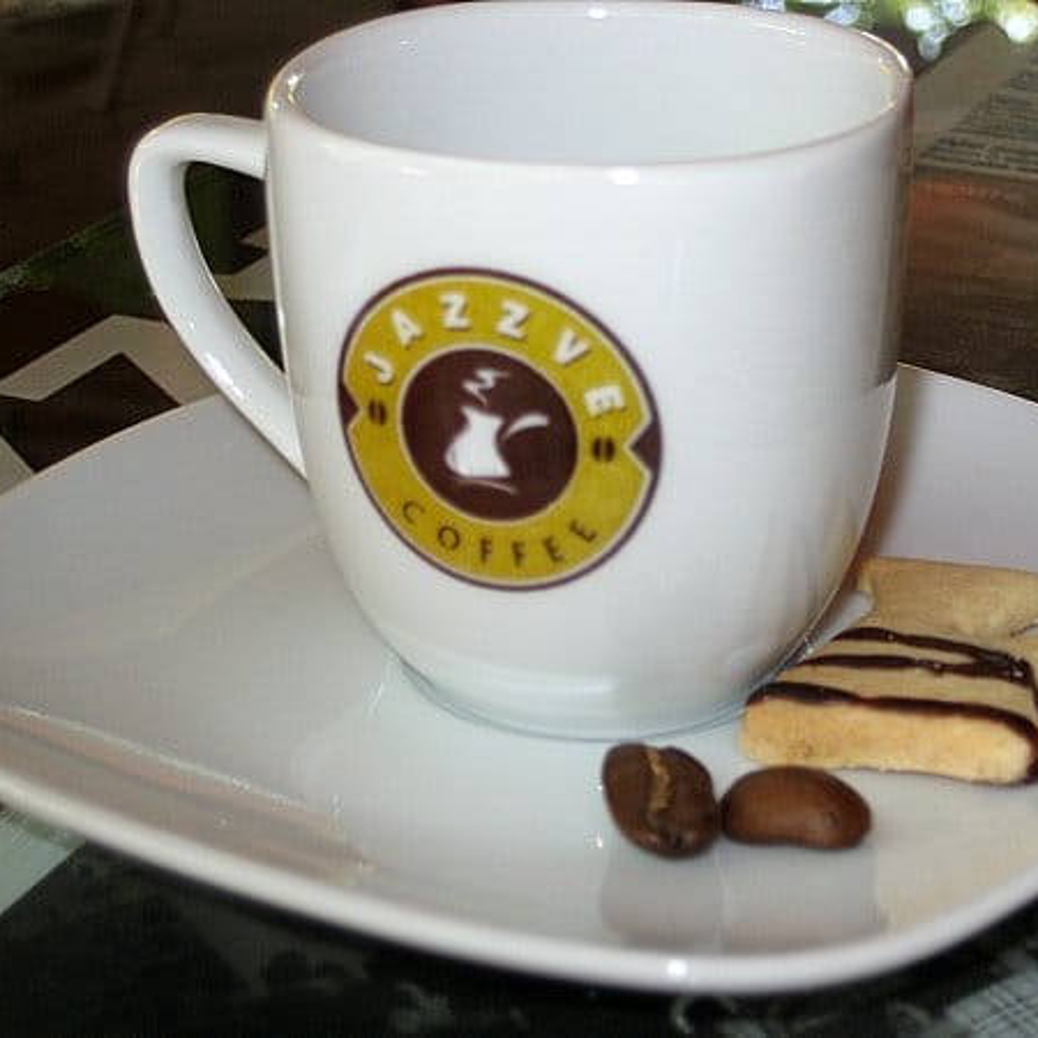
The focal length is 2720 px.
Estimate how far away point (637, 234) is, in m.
0.214
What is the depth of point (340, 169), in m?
0.221
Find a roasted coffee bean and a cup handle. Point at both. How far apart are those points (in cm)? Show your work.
Roasted coffee bean: at (794, 810), depth ≈ 21.7 cm
Cup handle: at (192, 268), depth ≈ 26.0 cm
Offset in the image plane ≈ 7.3 cm
Depth offset = 26.0 - 21.7 = 4.3 cm
Distance = √(offset in the image plane² + depth offset²) = √(7.3² + 4.3²) = 8.5 cm
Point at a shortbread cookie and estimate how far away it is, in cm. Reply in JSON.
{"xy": [939, 674], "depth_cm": 23.1}
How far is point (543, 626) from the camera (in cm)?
23.2
